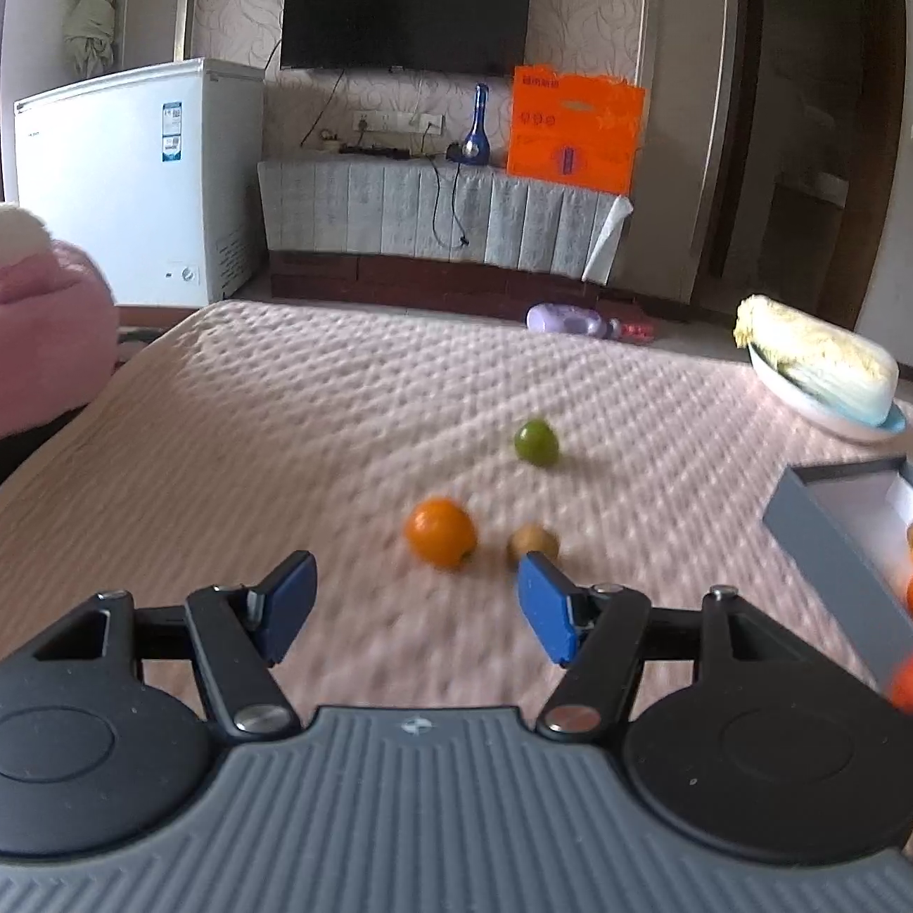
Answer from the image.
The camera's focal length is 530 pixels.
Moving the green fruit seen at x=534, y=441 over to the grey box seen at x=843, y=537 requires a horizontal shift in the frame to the right.
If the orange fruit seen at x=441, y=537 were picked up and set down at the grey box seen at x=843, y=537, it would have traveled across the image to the right.
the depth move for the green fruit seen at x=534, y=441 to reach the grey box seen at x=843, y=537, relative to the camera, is closer
